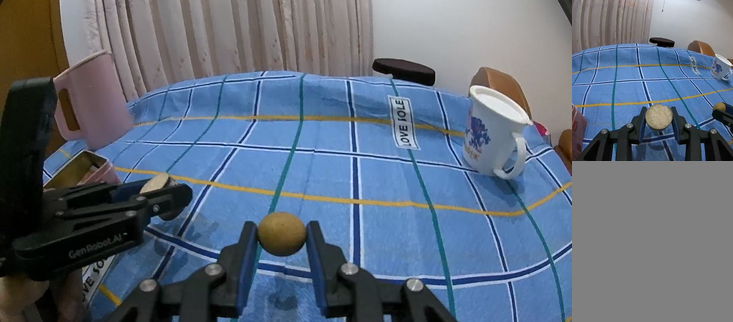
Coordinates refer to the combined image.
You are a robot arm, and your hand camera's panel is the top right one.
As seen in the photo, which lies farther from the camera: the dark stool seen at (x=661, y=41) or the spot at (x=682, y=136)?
The dark stool seen at (x=661, y=41).

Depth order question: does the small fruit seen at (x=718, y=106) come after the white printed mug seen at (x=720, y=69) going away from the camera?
No.

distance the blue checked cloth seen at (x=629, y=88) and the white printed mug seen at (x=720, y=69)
370 mm.

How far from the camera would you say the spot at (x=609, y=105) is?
159 mm.

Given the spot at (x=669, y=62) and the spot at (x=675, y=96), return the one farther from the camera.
The spot at (x=669, y=62).

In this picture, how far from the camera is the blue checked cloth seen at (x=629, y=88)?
207 mm.

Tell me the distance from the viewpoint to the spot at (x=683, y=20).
1844 mm.

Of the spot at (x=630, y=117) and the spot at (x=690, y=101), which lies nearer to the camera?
The spot at (x=630, y=117).

